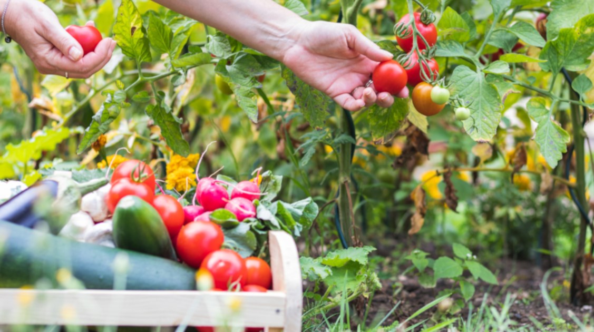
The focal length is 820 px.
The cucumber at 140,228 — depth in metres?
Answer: 0.960
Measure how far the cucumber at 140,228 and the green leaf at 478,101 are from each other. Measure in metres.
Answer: 0.510
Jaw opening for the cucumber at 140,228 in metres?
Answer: 0.060
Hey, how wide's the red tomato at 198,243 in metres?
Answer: 0.059
